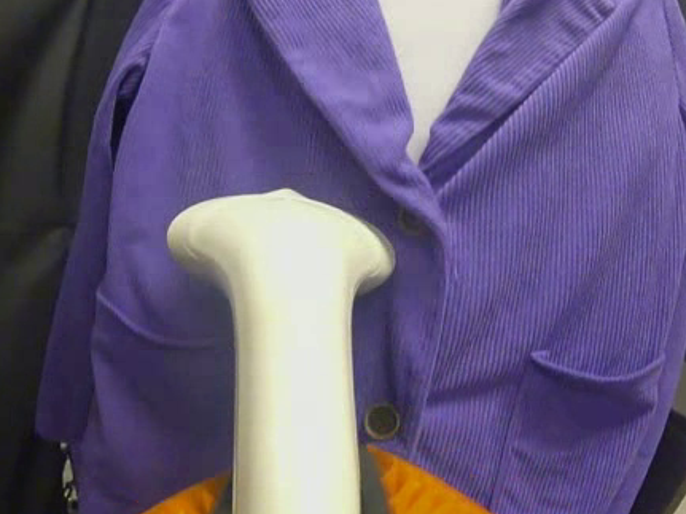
Input: what is distance of the steamer located at (x=292, y=459) to the camera
Roughly is fine.
Output: about 0.12 m
Input: What distance separates the spot at pixel (x=666, y=264) from the camera? Roughly is fine.
Output: about 0.28 m
Input: Can you tell me whether the spot at pixel (x=220, y=132) or the spot at pixel (x=285, y=422) is closer to the camera?
Output: the spot at pixel (x=285, y=422)
Input: Depth-wise, which is further back, the spot at pixel (x=45, y=225) or the spot at pixel (x=513, y=236)?
Output: the spot at pixel (x=45, y=225)
Input: What's the z-distance of the spot at pixel (x=249, y=86) from the camera? Roughly is fine.
Output: about 0.28 m
Input: Give me the range from the camera to the spot at pixel (x=152, y=475). Roughly is fine.
Output: about 0.26 m
Input: Estimate, in the real 3D scene, the distance from the steamer located at (x=292, y=459) to the spot at pixel (x=152, y=475). Roughly is fine.
Output: about 0.20 m
